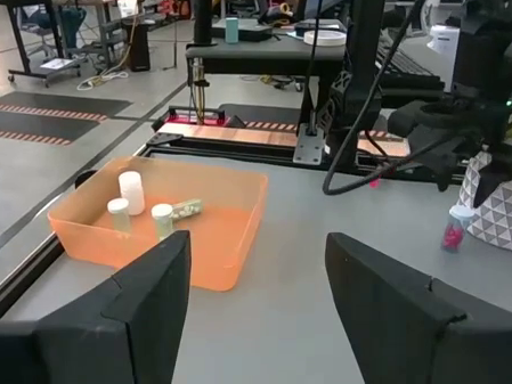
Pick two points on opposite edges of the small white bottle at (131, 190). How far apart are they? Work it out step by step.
Real size ≈ 6.6 cm
Opposite edges: (129, 171), (134, 214)
Size in pixels = sqrt((134 - 129)^2 + (214 - 171)^2) = 43 px
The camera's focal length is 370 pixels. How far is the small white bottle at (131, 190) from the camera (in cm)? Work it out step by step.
Depth = focal length * real size / size in pixels = 370 * 6.6 / 43 = 56.8 cm
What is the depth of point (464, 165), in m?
0.639
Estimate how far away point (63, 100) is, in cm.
349.8
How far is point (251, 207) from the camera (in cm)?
56.2
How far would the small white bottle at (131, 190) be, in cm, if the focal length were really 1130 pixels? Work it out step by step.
Depth = focal length * real size / size in pixels = 1130 * 6.6 / 43 = 173.4 cm
